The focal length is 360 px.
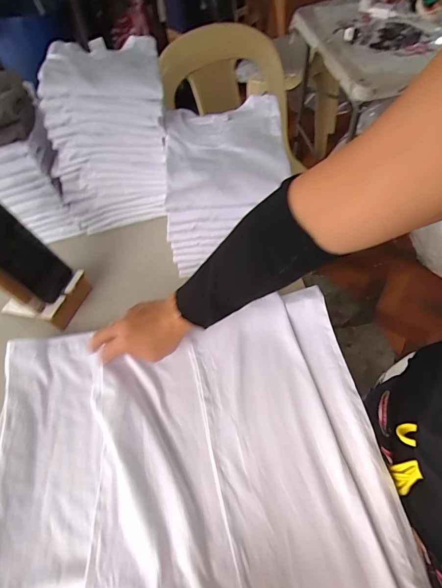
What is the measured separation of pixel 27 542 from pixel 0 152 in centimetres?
56.8

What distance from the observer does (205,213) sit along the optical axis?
1.745 ft

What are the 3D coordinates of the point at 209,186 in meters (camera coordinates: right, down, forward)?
(-0.017, -0.158, 0.521)

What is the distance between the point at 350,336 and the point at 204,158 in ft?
3.482

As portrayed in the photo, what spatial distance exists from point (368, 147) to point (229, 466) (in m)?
0.410

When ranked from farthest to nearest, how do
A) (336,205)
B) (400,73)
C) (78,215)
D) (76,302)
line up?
(400,73) > (78,215) > (76,302) > (336,205)

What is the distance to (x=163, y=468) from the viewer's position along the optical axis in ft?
1.553

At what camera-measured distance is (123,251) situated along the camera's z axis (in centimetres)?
71.4

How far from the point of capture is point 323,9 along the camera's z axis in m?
1.269

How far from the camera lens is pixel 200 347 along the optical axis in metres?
0.567

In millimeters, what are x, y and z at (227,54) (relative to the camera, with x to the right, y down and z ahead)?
(20, -791, 1171)

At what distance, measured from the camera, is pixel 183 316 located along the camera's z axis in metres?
0.463

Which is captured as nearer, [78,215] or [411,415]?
[411,415]

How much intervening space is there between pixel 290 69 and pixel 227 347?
151.8 cm

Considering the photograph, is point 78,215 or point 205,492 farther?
point 78,215

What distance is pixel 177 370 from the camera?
1.822 feet

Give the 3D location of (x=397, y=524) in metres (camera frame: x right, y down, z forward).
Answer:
(0.209, 0.273, 0.422)

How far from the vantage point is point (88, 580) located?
1.359ft

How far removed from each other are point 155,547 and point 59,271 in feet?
1.407

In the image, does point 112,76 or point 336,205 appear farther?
point 112,76

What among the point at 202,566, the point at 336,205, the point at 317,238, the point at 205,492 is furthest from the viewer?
the point at 205,492

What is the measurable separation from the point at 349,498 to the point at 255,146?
20.62 inches

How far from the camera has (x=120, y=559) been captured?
16.59 inches
